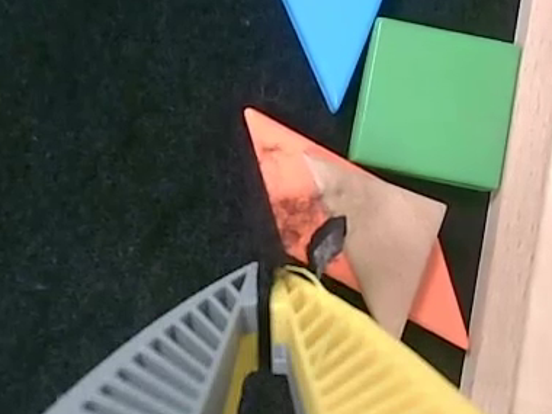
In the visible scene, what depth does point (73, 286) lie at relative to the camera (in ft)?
0.504

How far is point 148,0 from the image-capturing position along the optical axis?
0.512 feet

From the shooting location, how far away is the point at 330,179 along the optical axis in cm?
14.5

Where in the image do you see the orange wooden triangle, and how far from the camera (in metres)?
(283, 182), 0.148 metres

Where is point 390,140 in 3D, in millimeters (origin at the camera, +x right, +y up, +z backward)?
(26, 15, -150)

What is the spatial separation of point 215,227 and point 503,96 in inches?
2.89

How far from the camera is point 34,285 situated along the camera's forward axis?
0.153m

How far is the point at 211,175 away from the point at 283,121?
2.1 centimetres

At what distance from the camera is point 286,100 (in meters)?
0.156

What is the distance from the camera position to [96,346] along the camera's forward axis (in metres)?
0.153

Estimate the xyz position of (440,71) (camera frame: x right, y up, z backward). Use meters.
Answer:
(0.038, 0.031, -0.150)

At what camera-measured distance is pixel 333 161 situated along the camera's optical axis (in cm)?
14.5

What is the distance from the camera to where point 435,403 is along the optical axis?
9.0cm

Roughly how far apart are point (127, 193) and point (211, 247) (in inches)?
0.91

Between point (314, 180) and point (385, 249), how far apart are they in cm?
2.2
